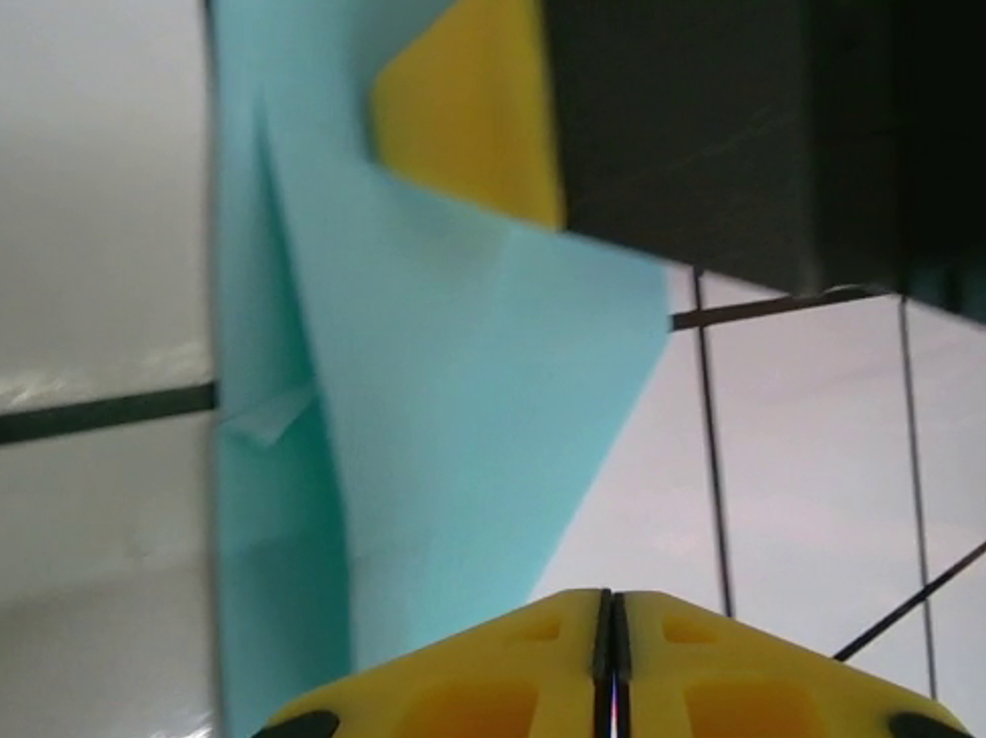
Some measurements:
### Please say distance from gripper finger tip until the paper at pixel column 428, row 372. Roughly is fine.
Around 6 centimeters, I'd say.

